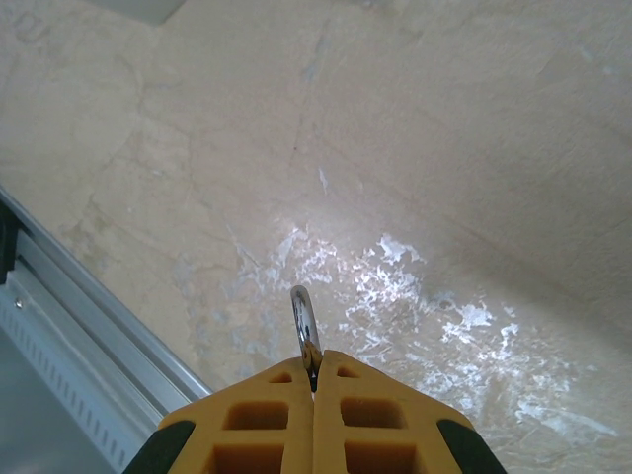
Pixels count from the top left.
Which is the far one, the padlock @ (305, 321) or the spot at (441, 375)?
Probably the spot at (441, 375).

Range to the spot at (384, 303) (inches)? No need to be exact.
Approximately 6 inches.

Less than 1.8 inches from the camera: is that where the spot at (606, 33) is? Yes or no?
no

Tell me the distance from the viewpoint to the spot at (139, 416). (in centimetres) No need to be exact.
Its depth is about 27 centimetres.

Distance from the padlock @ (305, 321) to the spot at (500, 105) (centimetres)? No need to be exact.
About 10 centimetres, straight-line.

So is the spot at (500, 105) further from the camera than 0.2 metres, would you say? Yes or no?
no

